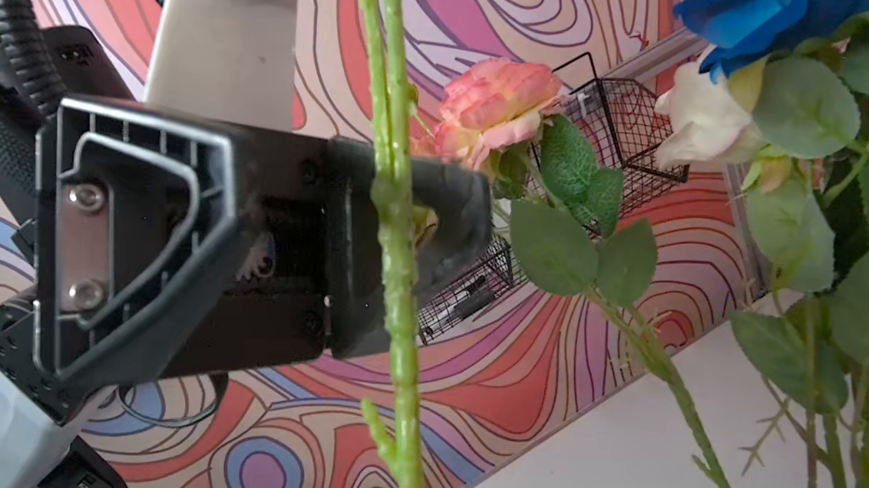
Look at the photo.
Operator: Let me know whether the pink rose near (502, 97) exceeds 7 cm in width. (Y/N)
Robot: N
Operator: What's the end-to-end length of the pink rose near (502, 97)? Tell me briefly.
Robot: The longest measurement of the pink rose near (502, 97) is around 7.2 cm.
